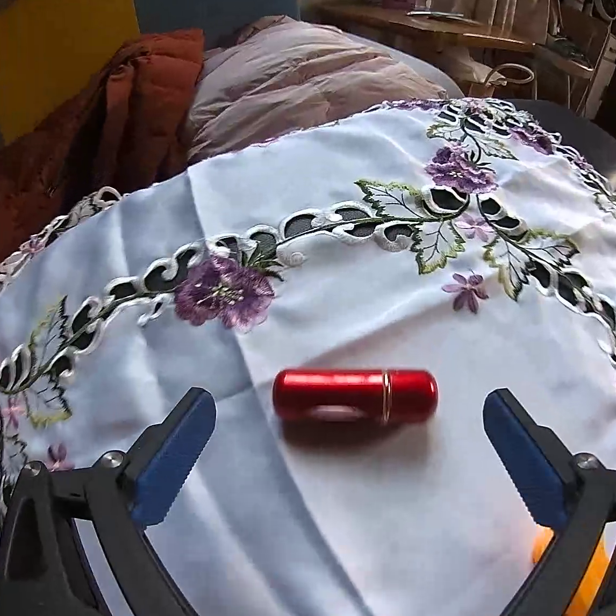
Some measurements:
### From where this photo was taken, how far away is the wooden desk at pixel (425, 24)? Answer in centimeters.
The wooden desk at pixel (425, 24) sits about 58 centimeters away.

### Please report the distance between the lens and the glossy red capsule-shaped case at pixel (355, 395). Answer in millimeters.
It's 134 millimeters away.

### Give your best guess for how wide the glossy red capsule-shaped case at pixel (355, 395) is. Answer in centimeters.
Around 2 centimeters, I'd say.

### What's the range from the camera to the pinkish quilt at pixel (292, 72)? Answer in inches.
Around 14 inches.

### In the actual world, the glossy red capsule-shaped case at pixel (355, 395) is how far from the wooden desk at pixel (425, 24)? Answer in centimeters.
Around 84 centimeters, point to point.

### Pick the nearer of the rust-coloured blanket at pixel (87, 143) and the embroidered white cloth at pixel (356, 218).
The embroidered white cloth sits closer.

